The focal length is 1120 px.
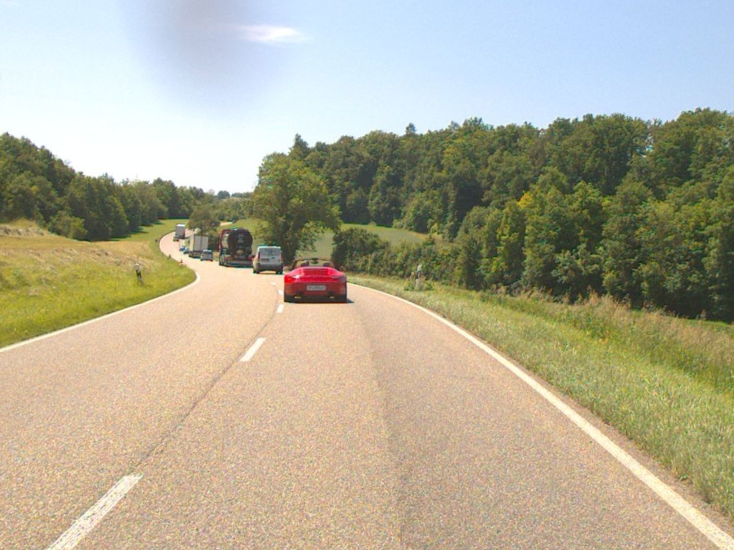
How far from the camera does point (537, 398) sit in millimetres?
11670

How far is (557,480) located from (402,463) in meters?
1.18

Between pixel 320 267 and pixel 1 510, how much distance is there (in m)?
25.4

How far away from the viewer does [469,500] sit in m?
6.83

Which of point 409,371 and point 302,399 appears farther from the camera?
point 409,371

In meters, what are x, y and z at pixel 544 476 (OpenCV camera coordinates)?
(1.21, 1.30, 7.63)

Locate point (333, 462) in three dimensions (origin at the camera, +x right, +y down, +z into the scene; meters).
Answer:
(-0.24, 1.29, 8.13)

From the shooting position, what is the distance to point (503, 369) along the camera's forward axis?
14627mm

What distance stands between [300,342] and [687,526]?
12.6m

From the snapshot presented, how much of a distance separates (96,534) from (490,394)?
260 inches

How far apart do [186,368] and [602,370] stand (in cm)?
528

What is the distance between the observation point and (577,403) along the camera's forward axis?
11406 millimetres

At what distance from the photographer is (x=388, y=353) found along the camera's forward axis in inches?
653

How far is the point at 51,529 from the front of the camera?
20.5ft

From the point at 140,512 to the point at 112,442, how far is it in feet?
8.09

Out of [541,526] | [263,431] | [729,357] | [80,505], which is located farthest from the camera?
[729,357]

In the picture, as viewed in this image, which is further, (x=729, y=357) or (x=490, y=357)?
(x=729, y=357)

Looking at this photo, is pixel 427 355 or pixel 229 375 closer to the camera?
pixel 229 375

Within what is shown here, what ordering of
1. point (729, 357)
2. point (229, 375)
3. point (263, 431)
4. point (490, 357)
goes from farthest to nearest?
point (729, 357) > point (490, 357) > point (229, 375) > point (263, 431)

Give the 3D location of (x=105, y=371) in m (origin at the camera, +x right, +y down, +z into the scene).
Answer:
(-3.27, 1.15, 14.22)

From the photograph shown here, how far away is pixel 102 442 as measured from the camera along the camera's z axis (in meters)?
8.89

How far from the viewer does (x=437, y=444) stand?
8.95 m

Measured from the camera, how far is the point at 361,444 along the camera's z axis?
884cm
